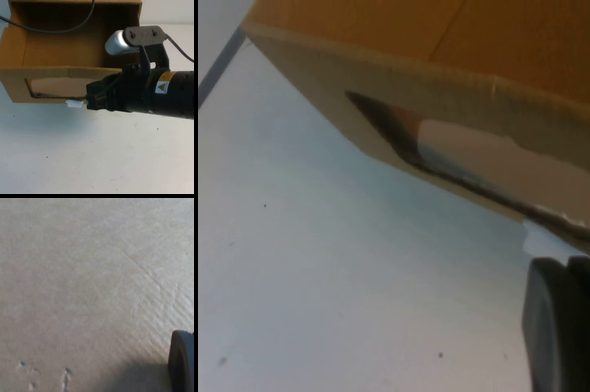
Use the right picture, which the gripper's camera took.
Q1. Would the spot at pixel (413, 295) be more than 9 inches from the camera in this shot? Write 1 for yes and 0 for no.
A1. 1

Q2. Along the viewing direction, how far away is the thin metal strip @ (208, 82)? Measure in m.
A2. 0.680 metres

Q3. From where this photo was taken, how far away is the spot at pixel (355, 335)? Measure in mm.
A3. 404 millimetres

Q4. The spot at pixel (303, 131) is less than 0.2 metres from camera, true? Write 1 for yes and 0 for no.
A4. 0

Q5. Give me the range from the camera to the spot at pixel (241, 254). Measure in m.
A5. 0.494 metres

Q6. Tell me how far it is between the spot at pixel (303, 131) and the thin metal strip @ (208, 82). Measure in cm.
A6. 21.2 centimetres

